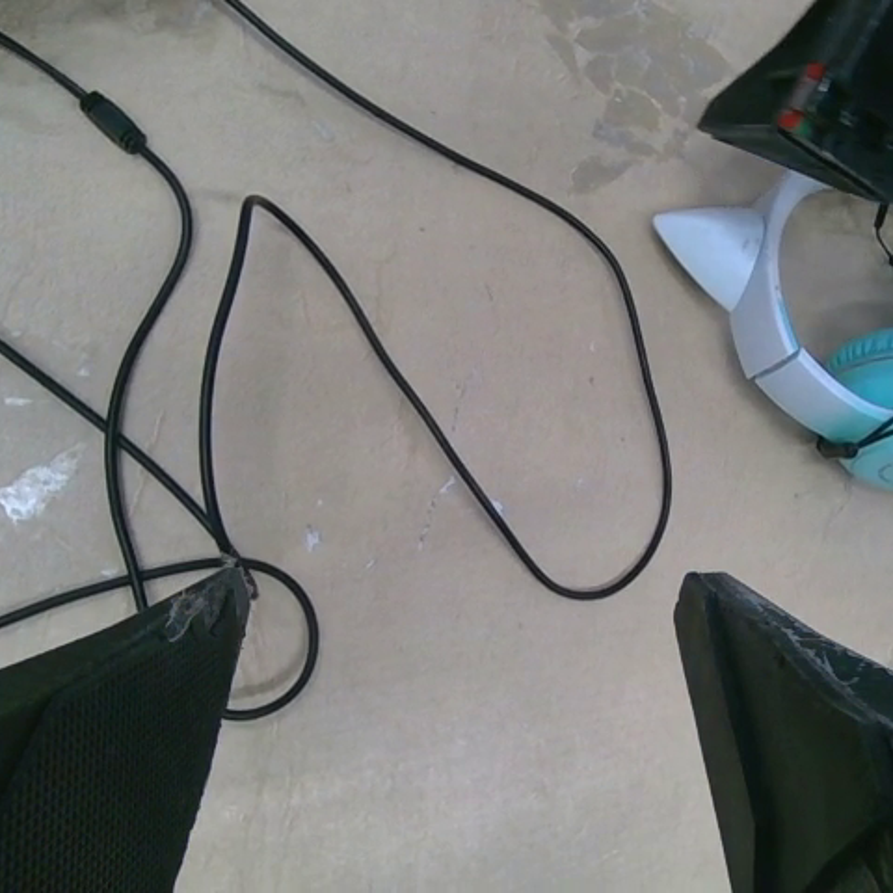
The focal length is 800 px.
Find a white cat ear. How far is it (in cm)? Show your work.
Pixel: (709, 237)
Edge pixels: (708, 209), (708, 293)
Size in pixels = 293 - 209 = 84 px
Real size: about 3.6 cm
Distance = focal length * real size / size in pixels = 800 * 3.6 / 84 = 34.3 cm
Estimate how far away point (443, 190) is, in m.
0.315
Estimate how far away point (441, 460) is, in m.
0.303
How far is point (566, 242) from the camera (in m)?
0.336
